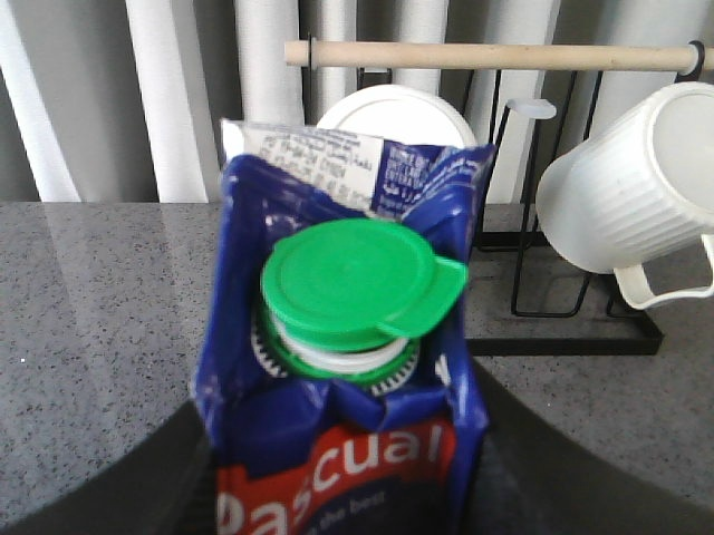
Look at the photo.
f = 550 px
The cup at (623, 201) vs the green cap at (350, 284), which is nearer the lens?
the green cap
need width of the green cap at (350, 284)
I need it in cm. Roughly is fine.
around 3 cm
